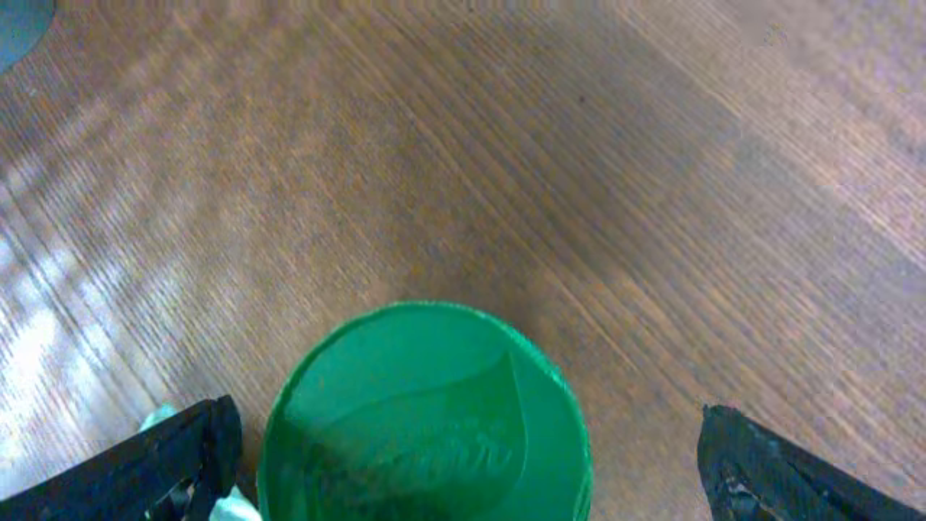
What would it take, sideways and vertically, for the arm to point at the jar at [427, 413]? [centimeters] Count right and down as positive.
-0.6, -0.5
